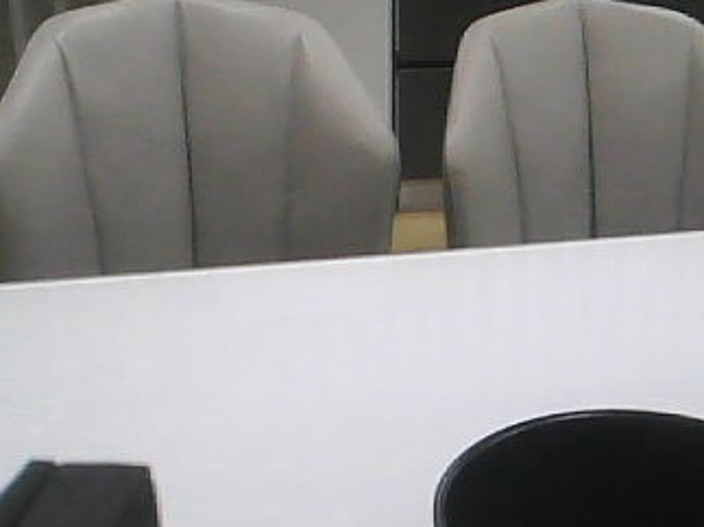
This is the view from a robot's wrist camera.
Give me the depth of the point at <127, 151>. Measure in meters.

About 1.331 m.

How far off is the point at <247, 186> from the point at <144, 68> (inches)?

About 7.2 in apart.

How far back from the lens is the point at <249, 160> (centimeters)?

Looks like 135.9 cm.

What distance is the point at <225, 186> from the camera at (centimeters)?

Around 137.0 cm.

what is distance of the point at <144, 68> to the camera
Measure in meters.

Roughly 1.345 m.

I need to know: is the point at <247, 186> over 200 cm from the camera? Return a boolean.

False

